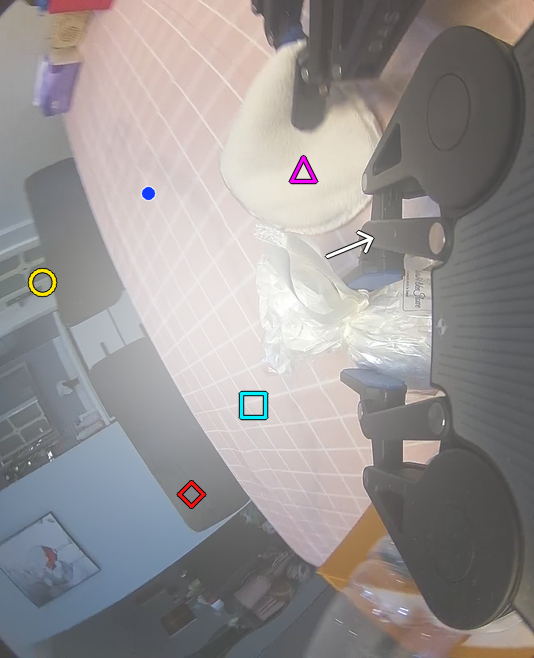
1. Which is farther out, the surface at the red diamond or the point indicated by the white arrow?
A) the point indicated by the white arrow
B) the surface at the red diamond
B) the surface at the red diamond
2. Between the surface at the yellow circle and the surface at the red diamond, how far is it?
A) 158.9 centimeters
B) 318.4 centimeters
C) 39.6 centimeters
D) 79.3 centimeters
A) 158.9 centimeters
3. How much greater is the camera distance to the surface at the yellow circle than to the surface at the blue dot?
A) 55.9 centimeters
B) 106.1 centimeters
B) 106.1 centimeters
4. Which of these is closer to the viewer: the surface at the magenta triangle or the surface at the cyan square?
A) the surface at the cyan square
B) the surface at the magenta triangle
B) the surface at the magenta triangle
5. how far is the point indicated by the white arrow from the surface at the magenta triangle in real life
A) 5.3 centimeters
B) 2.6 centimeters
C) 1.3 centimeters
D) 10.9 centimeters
D) 10.9 centimeters
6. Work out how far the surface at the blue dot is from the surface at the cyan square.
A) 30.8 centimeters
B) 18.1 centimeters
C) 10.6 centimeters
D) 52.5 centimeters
A) 30.8 centimeters
